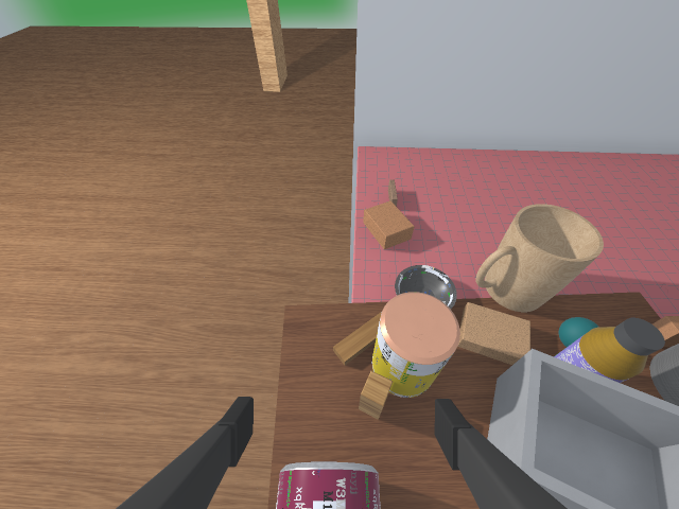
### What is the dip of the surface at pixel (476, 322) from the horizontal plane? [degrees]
0°

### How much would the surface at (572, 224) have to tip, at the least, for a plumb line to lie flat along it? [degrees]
0°

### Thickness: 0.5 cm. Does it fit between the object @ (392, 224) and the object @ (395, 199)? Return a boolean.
True

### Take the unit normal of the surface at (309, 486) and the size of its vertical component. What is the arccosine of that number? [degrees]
18°

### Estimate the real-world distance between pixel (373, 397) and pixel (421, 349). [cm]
7.1 cm

